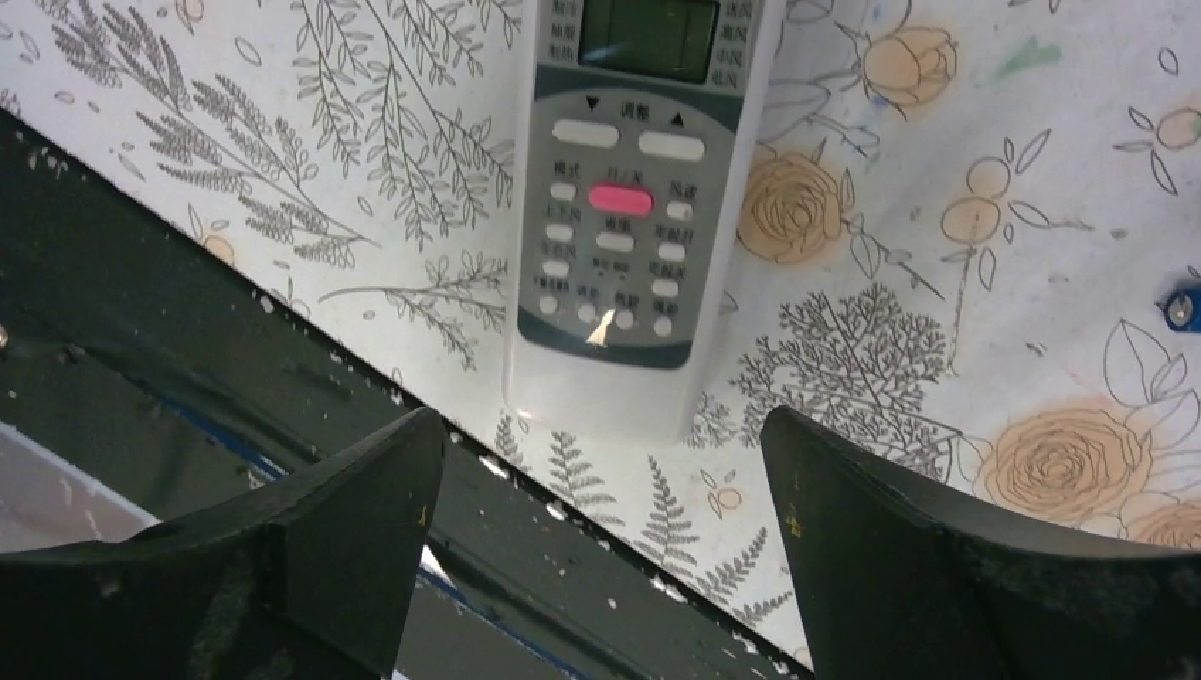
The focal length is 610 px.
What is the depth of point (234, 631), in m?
0.066
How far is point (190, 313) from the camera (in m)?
0.197
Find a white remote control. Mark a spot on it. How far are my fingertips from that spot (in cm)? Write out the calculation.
Where the fingertips would meet: pixel (602, 422), depth ≈ 14.9 cm
White remote control: pixel (643, 70), depth ≈ 12.7 cm
Forward = object depth − fingertip depth = 12.7 − 14.9 = -2.2 cm
Right of the fingertips ≈ 0.9 cm
Down from the fingertips ≈ -7.6 cm
Straight-line distance = √(forward² + right² + down²) = √((-2.2)² + 0.9² + (-7.6)²) = 8.0 cm
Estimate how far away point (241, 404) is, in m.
0.210
